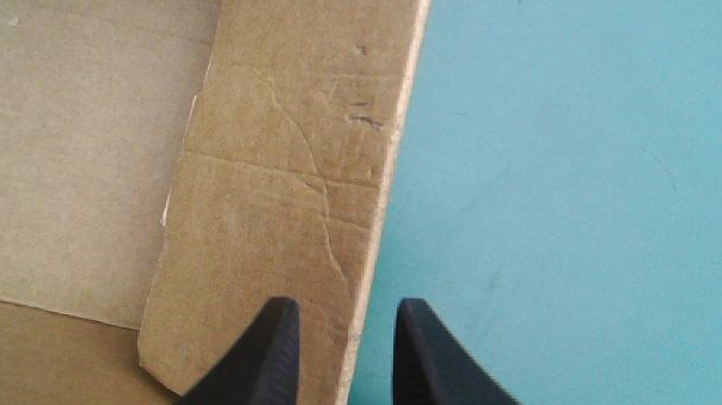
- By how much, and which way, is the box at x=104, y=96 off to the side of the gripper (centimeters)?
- 11.8 centimeters left
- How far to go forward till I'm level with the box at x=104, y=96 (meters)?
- 0.185 meters
